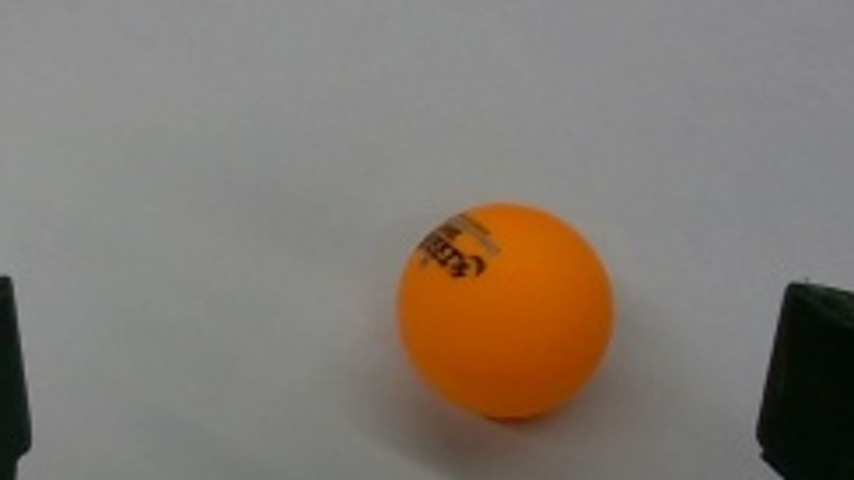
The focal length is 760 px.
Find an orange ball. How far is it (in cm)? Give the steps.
Pixel: (505, 313)
Opposite edges: (430, 236), (581, 387)
Apparent size = √((581 − 430)² + (387 − 236)²) = 214 px
True size ≈ 3.7 cm
Depth = focal length × true size / apparent size = 760 × 3.7 / 214 = 13.1 cm
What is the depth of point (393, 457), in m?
0.151
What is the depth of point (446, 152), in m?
0.190
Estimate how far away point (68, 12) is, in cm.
22.1
